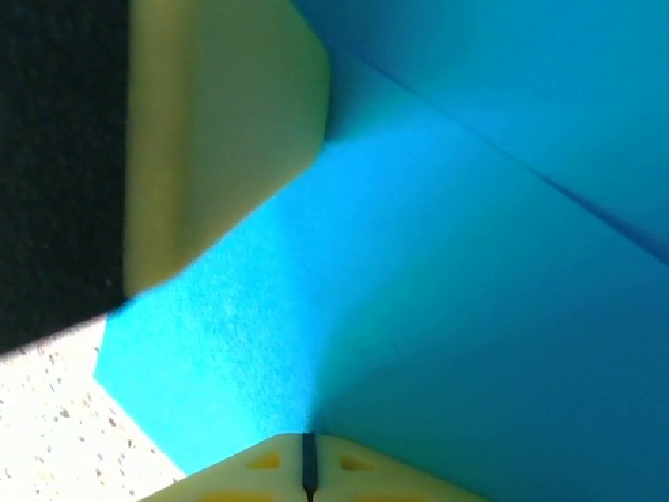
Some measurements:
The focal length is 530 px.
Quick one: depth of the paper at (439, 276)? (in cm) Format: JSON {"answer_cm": 7}
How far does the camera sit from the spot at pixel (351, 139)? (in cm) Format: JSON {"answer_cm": 7}
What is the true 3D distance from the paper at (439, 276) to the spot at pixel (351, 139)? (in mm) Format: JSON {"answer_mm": 22}
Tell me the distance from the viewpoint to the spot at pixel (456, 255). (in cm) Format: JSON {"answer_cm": 7}
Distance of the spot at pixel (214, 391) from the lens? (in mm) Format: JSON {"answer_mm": 101}
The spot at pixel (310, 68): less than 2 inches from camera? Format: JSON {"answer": false}
